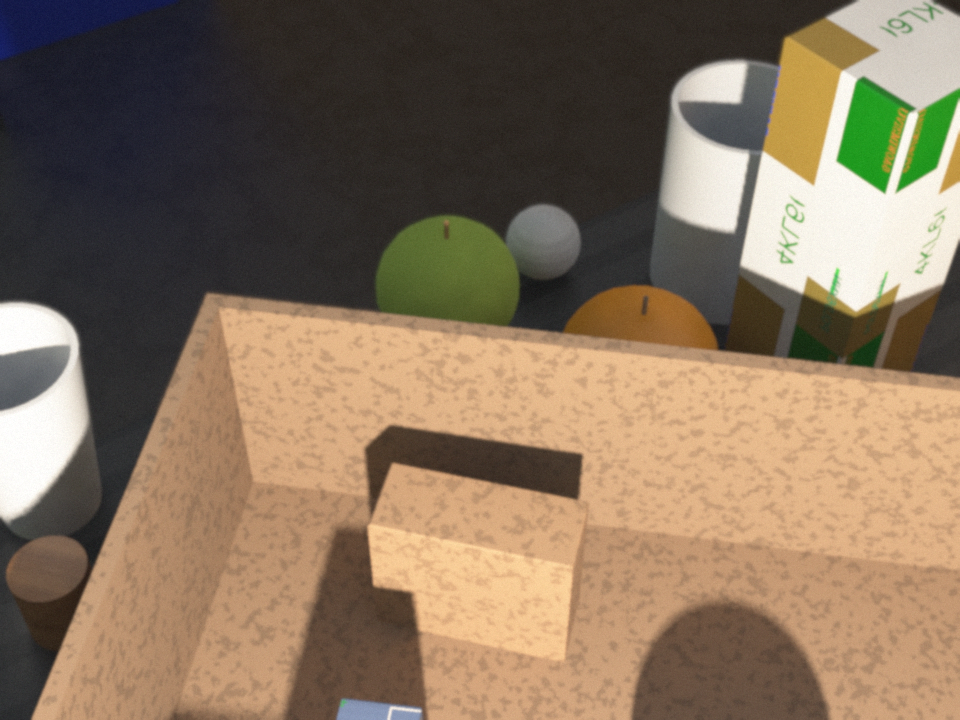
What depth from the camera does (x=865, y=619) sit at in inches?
23.43

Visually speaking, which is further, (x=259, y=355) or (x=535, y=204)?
(x=535, y=204)

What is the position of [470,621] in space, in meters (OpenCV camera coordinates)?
(-0.004, 0.110, 0.574)

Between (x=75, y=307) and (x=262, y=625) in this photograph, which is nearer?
(x=262, y=625)

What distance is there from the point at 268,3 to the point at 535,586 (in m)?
1.912

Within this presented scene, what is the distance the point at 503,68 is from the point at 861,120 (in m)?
1.682

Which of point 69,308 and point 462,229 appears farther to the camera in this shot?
point 69,308

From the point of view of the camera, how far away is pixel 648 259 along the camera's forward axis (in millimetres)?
753

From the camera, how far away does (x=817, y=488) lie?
1.919ft

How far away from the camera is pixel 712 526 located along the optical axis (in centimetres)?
61.6

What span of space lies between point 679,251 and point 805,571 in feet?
0.587

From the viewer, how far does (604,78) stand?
214.7 centimetres

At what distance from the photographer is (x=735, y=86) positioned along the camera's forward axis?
2.278 ft

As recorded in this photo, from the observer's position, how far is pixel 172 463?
0.523m

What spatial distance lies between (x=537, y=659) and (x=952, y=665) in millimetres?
176

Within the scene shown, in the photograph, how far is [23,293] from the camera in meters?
1.821

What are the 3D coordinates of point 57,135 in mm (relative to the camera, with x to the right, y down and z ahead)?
(-634, -337, 2048)
